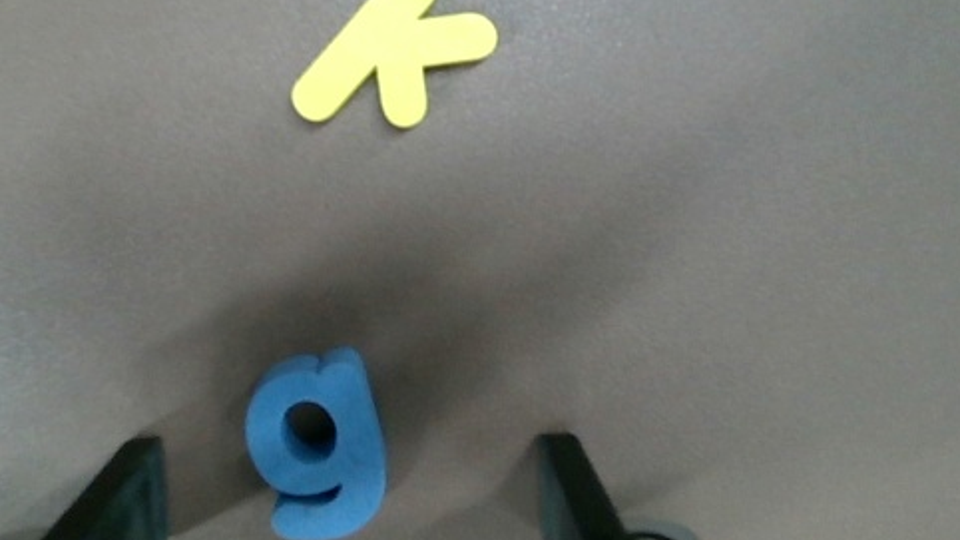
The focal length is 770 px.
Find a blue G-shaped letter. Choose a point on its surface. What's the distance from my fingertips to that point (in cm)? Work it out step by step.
Where the fingertips would meet: pixel (351, 455), depth ≈ 16.4 cm
Blue G-shaped letter: pixel (329, 481), depth ≈ 14.0 cm
Ahead = object depth − fingertip depth = 14.0 − 16.4 = -2.4 cm
Right of the fingertips ≈ -0.3 cm
Down from the fingertips ≈ -0.4 cm
Total distance = √(ahead² + right² + down²) = √((-2.4)² + (-0.3)² + (-0.4)²) = 2.5 cm
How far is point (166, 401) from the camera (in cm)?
14.6
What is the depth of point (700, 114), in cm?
14.0
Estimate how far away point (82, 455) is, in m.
0.147
